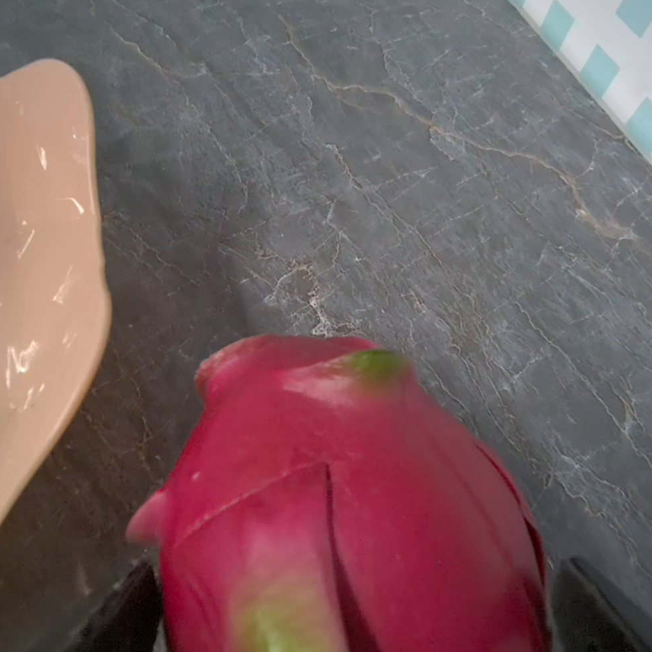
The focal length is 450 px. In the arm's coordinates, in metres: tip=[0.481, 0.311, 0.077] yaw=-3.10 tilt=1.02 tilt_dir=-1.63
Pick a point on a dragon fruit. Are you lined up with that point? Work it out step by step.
Dragon fruit: at (340, 525)
Going straight down, the gripper lands at: (349, 592)
Error right in the picture ≈ -0.006 m
Error up in the picture ≈ 0.008 m
Picture right, in the arm's axes = (cos(yaw), sin(yaw)) = (cos(-3.10), sin(-3.10)) = (-0.999, -0.042)
Picture up, in the arm's axes = (-sin(yaw), cos(yaw)) = (0.042, -0.999)
Move = error right · picture right + error up · picture up = -0.006 · (-0.999, -0.042) + 0.008 · (0.042, -0.999) = (0.006, -0.008) m
New position = tip + move = (0.481, 0.311) + (0.006, -0.008) = (0.487, 0.303) m
Distance to move = √(0.006² + (-0.008)²) = 0.010 m
Lined up (within 0.02 m)? 0.010 < 0.02, so yes
